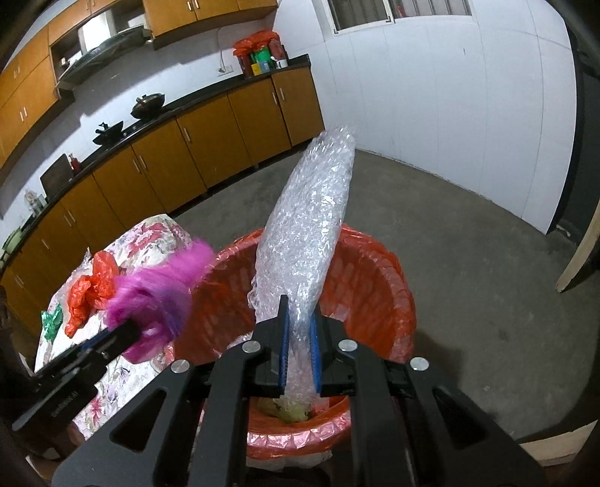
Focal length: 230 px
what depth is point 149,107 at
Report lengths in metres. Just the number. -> 1.25
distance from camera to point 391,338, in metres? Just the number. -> 0.19
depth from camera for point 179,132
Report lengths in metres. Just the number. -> 1.35
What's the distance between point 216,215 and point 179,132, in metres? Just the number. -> 0.69
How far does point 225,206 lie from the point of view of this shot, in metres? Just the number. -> 1.55
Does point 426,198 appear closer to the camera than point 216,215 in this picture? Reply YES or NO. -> YES.
